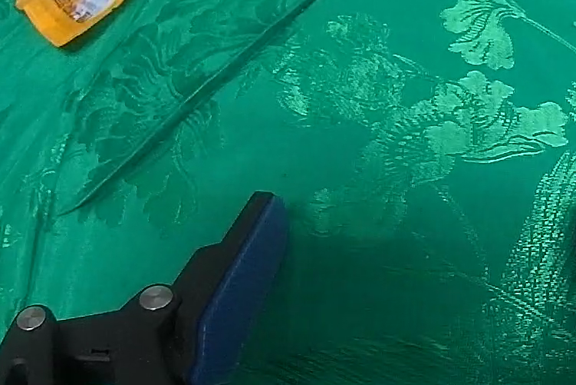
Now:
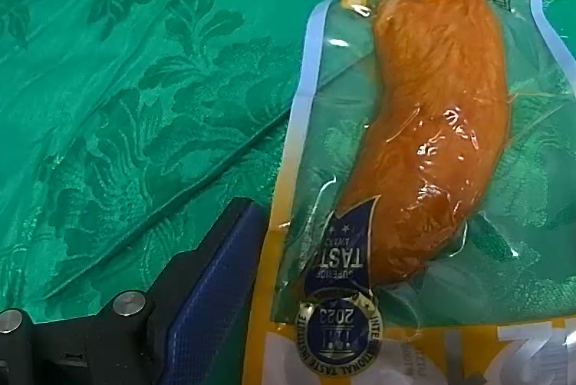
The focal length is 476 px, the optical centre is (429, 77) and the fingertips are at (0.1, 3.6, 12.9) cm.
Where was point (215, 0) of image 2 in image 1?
out of view
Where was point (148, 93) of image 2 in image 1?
[166, 24]
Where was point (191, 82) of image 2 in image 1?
[204, 10]
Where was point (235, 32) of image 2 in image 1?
out of view
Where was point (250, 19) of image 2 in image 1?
out of view
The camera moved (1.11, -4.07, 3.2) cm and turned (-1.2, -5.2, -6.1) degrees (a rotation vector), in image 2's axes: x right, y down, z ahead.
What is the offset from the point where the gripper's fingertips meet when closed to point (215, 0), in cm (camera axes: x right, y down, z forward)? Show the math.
In image 1: out of view, so can't triangulate
Depth by eye ~ 17.2 cm
Right of the camera ~ -8.4 cm
Down from the camera ~ -3.0 cm
From the fingertips = (right, down, depth) - fingertips = (-8.4, -3.0, 17.2) - (0.1, 3.6, 12.9) = (-8.5, -6.6, 4.3) cm
Between the fingers? no
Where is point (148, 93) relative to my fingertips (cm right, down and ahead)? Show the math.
In image 1: (166, 24)
Lens distortion: too large to triangulate
Depth by eye ~ 14.5 cm
Right of the camera ~ -9.8 cm
Down from the camera ~ 0.6 cm
From the fingertips = (right, down, depth) - fingertips = (-9.8, 0.6, 14.5) - (0.1, 3.6, 12.9) = (-9.9, -3.0, 1.6) cm
Between the fingers? no
